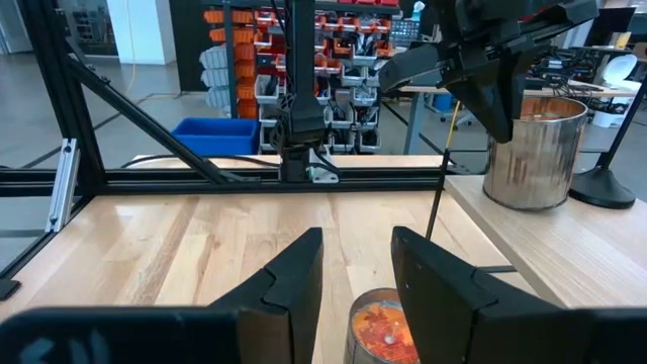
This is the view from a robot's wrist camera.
By how much, and which way, is the black holder near 605,183 off to the side of the gripper, in mm? Format: JSON Count right as positive.
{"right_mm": 289}
Along the line the hand is pointing, how far ahead of the fingertips does the black holder near 605,183 lie, in mm? Format: JSON
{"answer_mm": 229}
